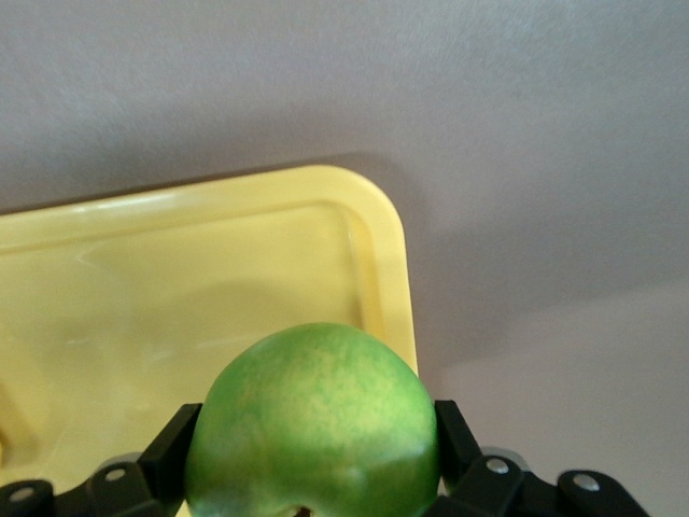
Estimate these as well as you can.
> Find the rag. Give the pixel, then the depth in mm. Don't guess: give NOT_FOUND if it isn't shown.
NOT_FOUND
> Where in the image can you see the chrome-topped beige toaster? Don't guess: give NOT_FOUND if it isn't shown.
NOT_FOUND
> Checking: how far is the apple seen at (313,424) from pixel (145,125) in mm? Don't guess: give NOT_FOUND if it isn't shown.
159
